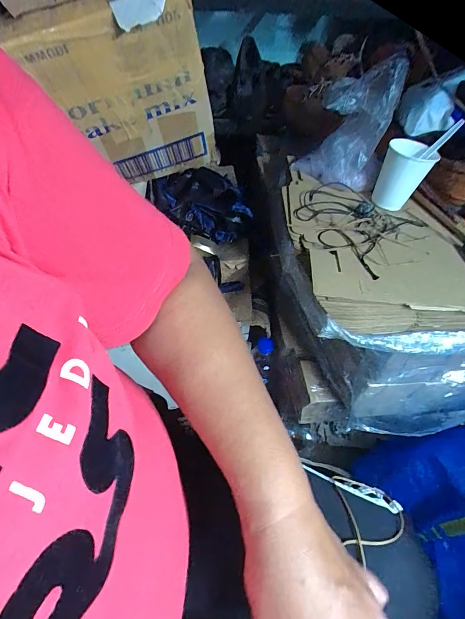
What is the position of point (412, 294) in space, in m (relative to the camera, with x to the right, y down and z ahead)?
(0.225, -0.019, 0.424)

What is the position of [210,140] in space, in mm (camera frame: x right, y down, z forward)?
(-30, -228, 458)

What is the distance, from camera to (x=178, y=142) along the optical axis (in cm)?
44.5

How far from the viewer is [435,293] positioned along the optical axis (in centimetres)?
42.4

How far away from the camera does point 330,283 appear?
43.2 centimetres

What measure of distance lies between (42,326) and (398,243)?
19.13 inches

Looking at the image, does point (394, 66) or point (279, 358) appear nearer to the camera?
point (394, 66)

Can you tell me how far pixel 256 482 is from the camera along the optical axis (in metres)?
0.215

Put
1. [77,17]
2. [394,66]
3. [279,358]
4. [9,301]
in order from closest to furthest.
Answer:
1. [9,301]
2. [77,17]
3. [394,66]
4. [279,358]

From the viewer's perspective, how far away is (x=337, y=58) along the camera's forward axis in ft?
2.251

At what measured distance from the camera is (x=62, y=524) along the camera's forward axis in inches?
4.86

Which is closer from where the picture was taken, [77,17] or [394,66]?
[77,17]

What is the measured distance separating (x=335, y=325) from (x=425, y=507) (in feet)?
1.116

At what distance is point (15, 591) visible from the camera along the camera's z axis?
0.110m

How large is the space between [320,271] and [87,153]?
0.325 m

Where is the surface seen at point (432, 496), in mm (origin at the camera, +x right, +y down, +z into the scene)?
(309, 288, 524)

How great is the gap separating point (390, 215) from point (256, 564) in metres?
0.501

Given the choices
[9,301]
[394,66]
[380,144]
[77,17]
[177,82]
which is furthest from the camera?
[380,144]

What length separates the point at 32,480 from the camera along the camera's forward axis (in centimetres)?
11.9

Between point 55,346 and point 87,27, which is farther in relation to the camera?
point 87,27

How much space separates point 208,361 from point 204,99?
0.336 m

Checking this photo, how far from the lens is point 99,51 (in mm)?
324

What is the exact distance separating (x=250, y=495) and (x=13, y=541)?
14.0cm
